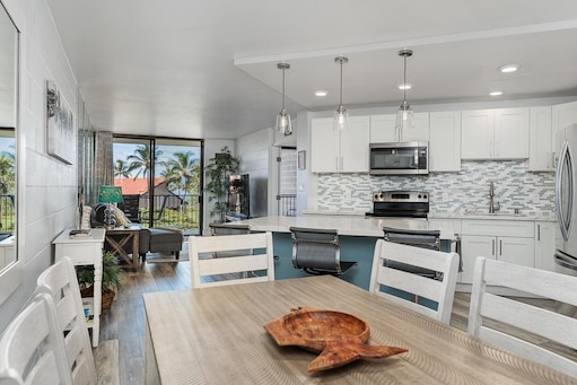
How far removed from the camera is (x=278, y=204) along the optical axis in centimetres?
798

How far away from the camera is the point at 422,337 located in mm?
1135

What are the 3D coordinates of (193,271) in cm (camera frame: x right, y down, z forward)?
(-41, 35, 181)

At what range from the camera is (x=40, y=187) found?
8.20 ft

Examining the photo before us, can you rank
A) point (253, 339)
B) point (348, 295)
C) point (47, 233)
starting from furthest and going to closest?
point (47, 233) > point (348, 295) > point (253, 339)

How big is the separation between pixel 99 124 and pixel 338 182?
4975 millimetres

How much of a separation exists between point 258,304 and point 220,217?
333 inches

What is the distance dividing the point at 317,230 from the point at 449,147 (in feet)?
9.85

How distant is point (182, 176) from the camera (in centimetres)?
980

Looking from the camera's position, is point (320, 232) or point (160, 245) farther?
point (160, 245)

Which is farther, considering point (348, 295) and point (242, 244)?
point (242, 244)

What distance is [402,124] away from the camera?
10.5 ft

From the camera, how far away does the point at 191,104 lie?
5.92m

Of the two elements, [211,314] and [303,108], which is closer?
[211,314]

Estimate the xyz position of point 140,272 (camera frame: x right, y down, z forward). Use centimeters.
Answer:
(-200, 109, 561)

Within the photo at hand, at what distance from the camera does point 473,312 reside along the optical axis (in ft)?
4.30

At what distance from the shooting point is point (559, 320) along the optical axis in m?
1.07

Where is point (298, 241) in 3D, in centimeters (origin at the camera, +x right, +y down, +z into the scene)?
(8, 36, 303)

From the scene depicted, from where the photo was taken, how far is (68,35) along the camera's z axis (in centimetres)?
327

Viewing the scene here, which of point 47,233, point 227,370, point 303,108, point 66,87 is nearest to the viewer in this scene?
point 227,370

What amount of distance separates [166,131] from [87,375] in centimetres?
801

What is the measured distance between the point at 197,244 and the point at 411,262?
3.09 feet

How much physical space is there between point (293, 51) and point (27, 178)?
2261 mm
